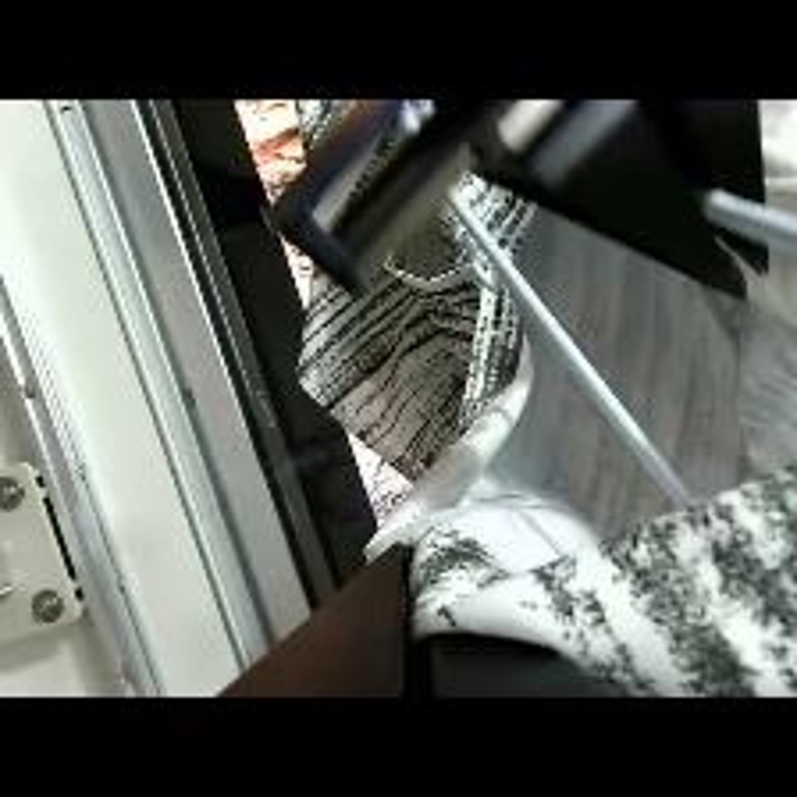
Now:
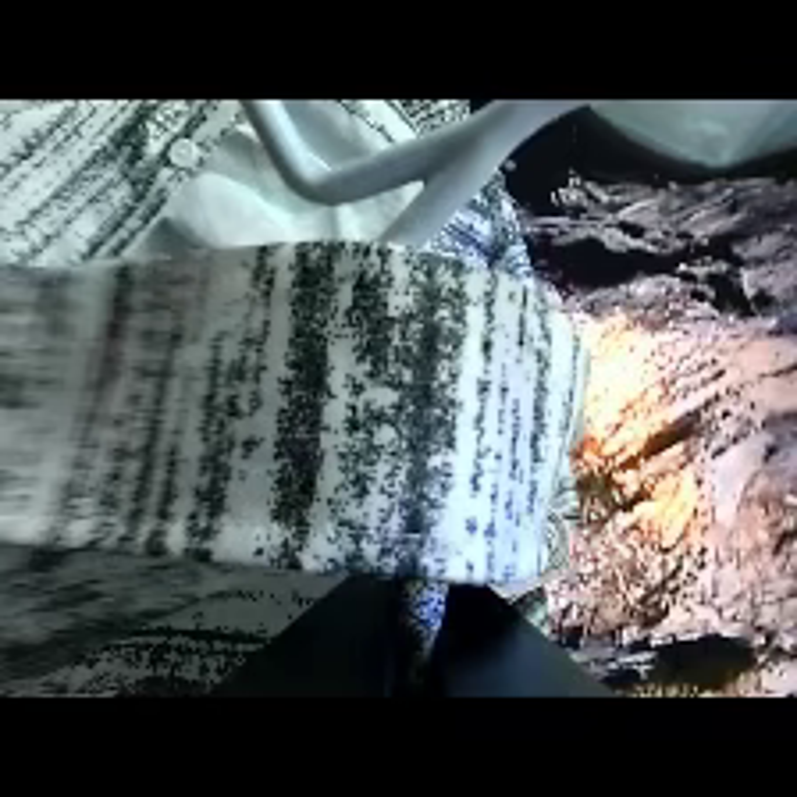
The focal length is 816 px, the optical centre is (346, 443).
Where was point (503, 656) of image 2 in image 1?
on the gripper
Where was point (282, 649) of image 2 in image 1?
on the gripper
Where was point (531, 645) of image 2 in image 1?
on the gripper
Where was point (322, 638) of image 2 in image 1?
on the gripper
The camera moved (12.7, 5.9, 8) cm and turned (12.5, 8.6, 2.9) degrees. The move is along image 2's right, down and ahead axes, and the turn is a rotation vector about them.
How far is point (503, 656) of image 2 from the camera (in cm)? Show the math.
Same point in image 1: it moves with the camera, so can't triangulate
Depth by eye ≈ 11.4 cm
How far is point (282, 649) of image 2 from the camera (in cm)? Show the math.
Same point in image 1: it moves with the camera, so can't triangulate
Depth by eye ≈ 11.8 cm
